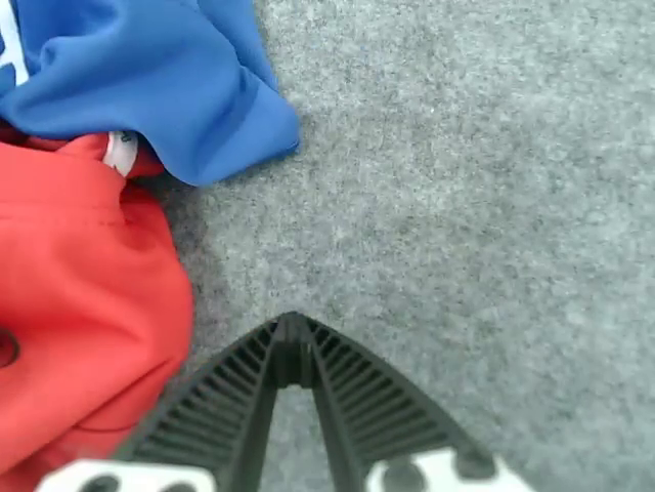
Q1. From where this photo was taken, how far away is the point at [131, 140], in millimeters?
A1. 143 mm.

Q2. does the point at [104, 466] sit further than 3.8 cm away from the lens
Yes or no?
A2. Yes.

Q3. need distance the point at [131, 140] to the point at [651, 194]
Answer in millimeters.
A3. 182 mm.

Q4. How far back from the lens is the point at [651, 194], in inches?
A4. 6.7 in.

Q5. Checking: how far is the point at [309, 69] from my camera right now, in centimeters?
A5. 18.5 cm.

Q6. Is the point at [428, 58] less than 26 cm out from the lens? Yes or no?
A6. Yes.

